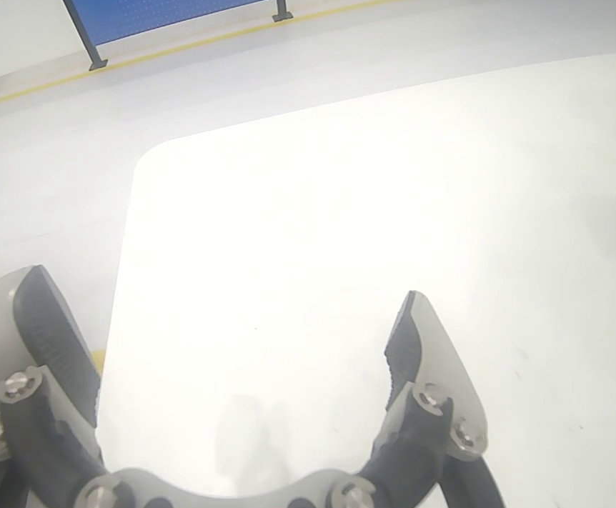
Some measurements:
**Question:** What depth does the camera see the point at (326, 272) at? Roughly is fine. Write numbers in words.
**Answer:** thirty-one centimetres

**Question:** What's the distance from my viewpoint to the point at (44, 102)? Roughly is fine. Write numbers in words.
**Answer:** two hundred twenty-nine centimetres

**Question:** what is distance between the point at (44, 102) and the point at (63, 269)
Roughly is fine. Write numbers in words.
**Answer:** one hundred eighty-eight centimetres

